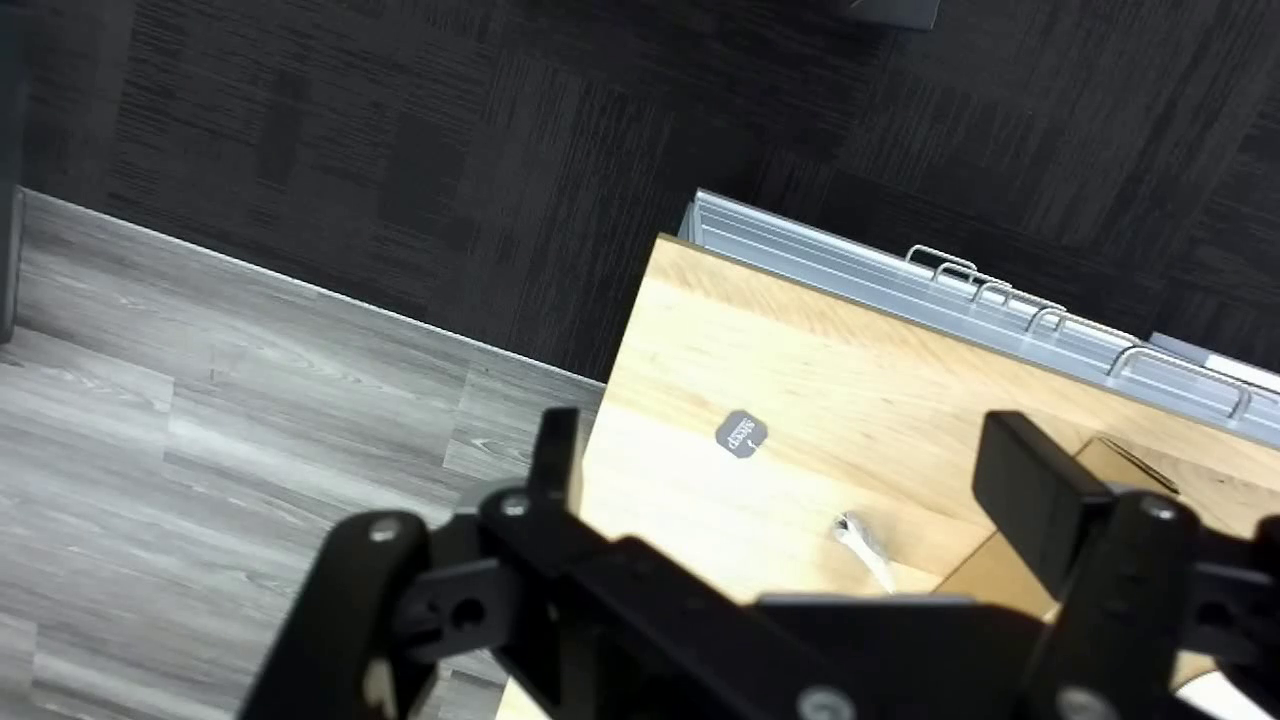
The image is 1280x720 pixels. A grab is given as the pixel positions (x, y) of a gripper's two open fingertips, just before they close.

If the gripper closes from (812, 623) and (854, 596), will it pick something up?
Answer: No

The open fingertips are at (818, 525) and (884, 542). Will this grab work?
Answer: No

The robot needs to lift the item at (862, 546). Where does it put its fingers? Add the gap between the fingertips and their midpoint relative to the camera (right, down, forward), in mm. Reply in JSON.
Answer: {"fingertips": [[846, 566], [891, 534]], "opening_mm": 36, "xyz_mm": [146, 123, 480]}

